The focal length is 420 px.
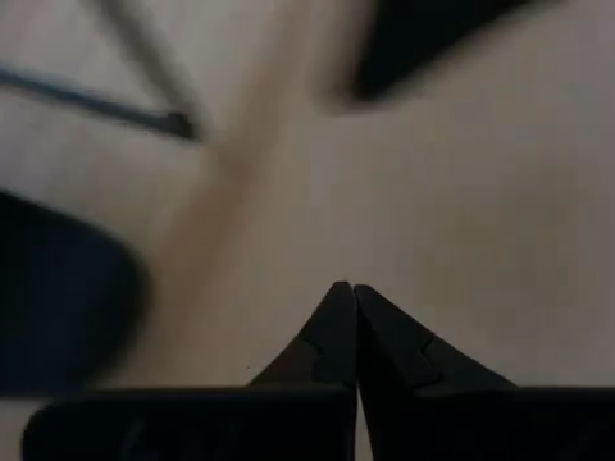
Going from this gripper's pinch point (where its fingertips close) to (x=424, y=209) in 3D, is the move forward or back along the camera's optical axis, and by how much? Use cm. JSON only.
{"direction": "forward", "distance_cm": 5.9}

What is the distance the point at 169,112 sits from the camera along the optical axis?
0.723 feet

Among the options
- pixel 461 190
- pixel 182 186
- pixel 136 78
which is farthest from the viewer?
pixel 136 78

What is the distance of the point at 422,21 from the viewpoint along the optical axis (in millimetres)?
86

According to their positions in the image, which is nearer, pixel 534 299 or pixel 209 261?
pixel 534 299

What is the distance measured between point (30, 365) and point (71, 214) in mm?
86

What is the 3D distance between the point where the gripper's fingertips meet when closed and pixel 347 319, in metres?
0.027

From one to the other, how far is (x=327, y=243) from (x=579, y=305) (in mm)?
94

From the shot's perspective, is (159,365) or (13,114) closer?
(159,365)

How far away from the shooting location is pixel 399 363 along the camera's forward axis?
0.065 m

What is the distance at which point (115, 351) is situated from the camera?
0.523ft

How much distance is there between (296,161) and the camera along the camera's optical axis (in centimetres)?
19.0

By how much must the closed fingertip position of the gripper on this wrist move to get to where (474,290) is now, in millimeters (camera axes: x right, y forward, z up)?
(50, 43, -2)

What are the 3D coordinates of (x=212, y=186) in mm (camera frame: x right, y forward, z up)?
(-45, 196, 21)

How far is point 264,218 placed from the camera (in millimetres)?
183

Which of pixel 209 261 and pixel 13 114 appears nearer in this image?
pixel 209 261

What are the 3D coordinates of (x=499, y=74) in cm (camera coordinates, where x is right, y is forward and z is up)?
(8.6, 18.3, 6.9)

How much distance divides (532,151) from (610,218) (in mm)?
38

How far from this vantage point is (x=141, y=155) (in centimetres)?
21.4

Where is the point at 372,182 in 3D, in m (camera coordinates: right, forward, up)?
(0.028, 0.178, 0.021)

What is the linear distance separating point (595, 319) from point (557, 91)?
0.317ft

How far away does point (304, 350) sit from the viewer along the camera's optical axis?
6.9cm

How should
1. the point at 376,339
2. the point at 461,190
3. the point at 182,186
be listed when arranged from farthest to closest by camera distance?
the point at 182,186
the point at 461,190
the point at 376,339

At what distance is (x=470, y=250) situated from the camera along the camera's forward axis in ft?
0.516

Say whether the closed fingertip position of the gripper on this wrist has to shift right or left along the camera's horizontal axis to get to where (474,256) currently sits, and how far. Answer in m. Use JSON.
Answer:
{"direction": "right", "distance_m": 0.052}

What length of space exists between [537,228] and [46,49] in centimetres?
30.0

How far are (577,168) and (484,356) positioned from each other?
0.083 meters
